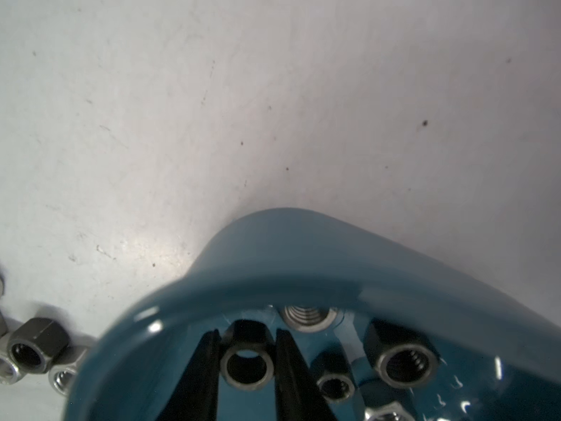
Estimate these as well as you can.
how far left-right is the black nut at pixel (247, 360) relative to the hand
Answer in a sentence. The off-center distance of the black nut at pixel (247, 360) from the gripper centerline is 0.2 centimeters left.
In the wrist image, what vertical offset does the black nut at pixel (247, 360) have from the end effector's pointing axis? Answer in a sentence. In the end effector frame, the vertical misalignment between the approach axis and the black nut at pixel (247, 360) is 0.5 centimeters down.
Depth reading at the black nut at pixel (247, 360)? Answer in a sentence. The distance from the camera to the black nut at pixel (247, 360) comes out to 9.5 centimeters.
